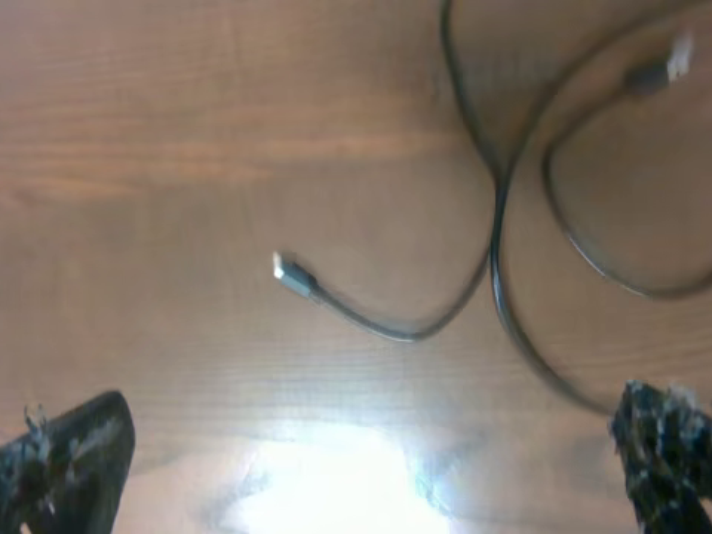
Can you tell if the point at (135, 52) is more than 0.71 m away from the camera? No.
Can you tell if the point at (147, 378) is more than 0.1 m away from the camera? Yes.
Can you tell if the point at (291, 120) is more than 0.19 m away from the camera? Yes.
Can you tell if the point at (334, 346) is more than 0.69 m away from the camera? No.
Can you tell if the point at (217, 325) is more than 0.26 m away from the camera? Yes.
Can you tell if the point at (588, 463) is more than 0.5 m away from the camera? No.
